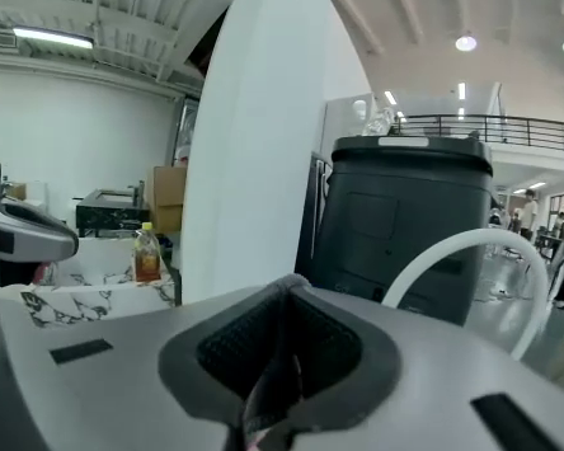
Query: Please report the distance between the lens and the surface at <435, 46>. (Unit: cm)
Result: 266.2 centimetres
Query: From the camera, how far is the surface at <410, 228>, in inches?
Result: 18.0 inches
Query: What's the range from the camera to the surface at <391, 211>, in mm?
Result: 489 millimetres
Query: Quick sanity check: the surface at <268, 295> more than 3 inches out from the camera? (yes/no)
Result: yes
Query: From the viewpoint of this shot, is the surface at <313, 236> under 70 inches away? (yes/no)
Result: yes
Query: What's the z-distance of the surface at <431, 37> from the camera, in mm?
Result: 2572 millimetres
